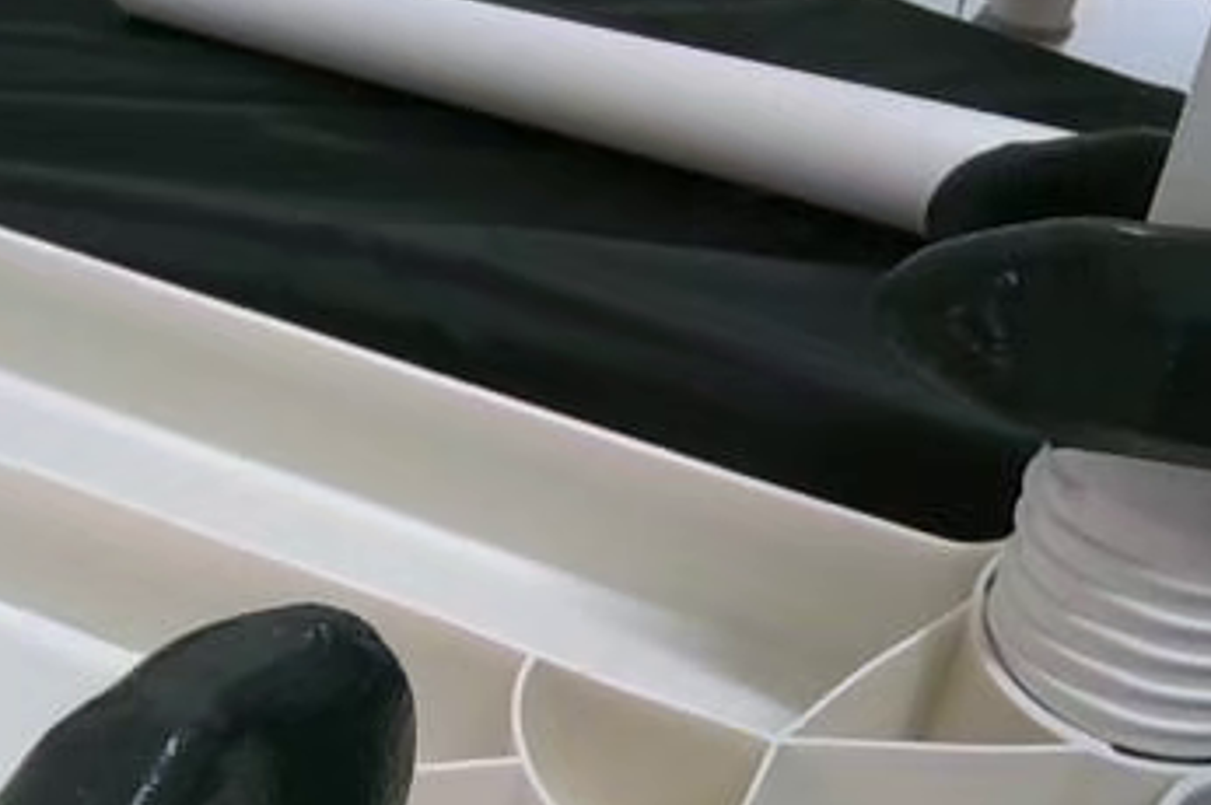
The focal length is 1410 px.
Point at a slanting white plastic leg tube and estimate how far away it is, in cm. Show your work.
Location: (852, 148)
Opposite edges: (564, 131), (588, 25)
Size in pixels = √((588 - 564)² + (131 - 25)²) = 109 px
Actual size ≈ 3.0 cm
Distance from the camera = focal length × actual size / size in pixels = 1410 × 3.0 / 109 = 38.8 cm
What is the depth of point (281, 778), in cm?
7.9
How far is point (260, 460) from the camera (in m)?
0.266
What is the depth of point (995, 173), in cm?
22.2
